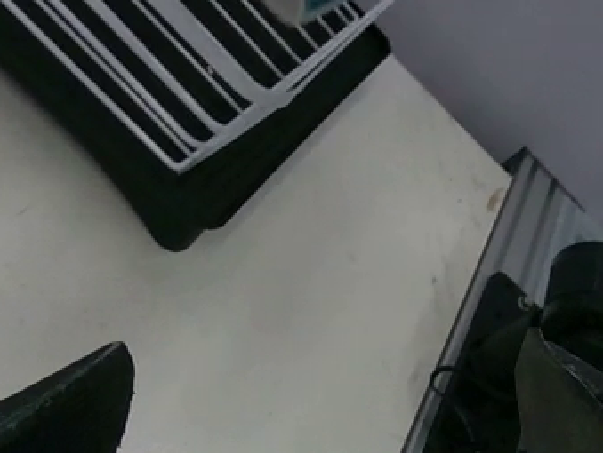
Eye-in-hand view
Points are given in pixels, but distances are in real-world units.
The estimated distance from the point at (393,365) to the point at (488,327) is 10.6 centimeters.
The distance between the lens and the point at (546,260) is 67.2 centimeters.
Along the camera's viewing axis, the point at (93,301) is 39.1 centimeters out.
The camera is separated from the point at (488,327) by 55.6 centimeters.
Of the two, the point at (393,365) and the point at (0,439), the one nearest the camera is the point at (0,439).
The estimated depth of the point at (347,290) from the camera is 50.4 centimeters.
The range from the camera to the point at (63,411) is 12.6 centimeters.
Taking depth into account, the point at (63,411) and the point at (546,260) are 61.6 centimeters apart.
